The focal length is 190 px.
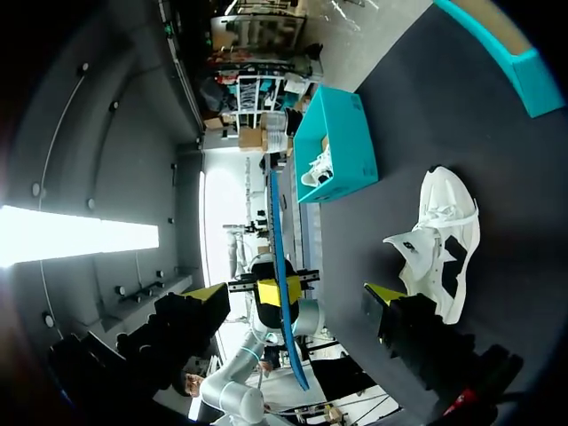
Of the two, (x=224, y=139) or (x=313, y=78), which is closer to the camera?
(x=313, y=78)

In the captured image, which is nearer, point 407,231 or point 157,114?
point 407,231

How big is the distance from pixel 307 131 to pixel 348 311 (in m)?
0.74

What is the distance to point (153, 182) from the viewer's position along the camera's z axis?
10.505 feet

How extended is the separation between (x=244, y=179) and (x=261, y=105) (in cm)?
194.9

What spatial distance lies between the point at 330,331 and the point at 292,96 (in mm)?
3918

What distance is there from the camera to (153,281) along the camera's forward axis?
292.2cm

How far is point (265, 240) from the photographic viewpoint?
4.60m

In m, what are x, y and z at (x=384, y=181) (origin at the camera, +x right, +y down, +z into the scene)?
(0.228, -0.096, 0.436)

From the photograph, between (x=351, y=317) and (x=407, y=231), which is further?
(x=351, y=317)

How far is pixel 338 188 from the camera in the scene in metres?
0.54

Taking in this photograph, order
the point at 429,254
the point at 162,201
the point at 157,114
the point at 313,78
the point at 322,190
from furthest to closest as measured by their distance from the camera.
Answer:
the point at 162,201 → the point at 157,114 → the point at 313,78 → the point at 322,190 → the point at 429,254

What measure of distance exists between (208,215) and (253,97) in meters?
3.10

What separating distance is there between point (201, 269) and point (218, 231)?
3.758 ft

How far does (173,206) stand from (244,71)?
3727mm

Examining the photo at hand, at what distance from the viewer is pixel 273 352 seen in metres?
4.02

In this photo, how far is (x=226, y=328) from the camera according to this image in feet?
13.89

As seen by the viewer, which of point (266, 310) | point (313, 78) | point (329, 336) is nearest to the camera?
point (266, 310)

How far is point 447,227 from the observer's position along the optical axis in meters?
0.20

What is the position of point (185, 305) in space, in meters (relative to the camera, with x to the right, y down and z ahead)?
(-0.048, 0.038, 0.064)

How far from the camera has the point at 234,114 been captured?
3423mm

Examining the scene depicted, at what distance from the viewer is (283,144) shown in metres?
2.71

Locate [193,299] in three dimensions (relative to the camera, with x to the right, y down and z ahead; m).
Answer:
(-0.047, 0.037, 0.070)
